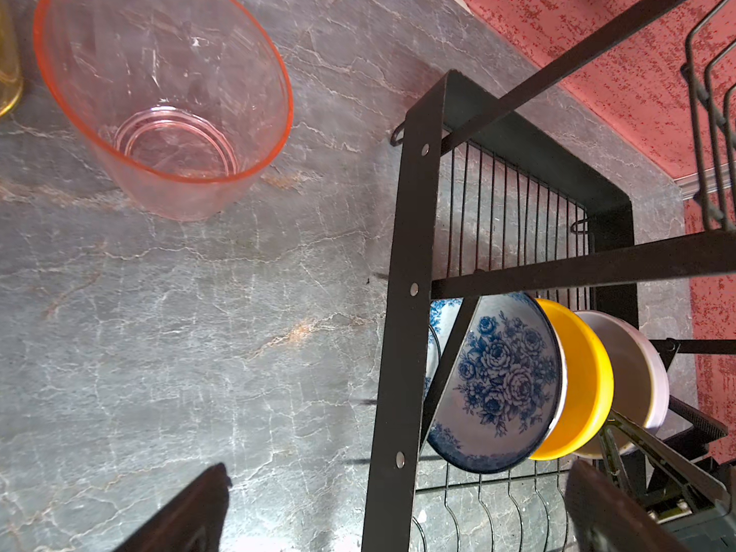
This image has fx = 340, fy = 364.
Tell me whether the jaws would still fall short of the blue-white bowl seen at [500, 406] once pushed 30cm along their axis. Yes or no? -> no
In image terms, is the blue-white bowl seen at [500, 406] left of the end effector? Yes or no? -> no
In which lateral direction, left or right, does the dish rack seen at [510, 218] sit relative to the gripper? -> right
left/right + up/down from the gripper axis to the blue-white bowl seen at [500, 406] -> right by 74mm, then down by 88mm
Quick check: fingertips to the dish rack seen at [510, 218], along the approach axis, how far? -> 299mm
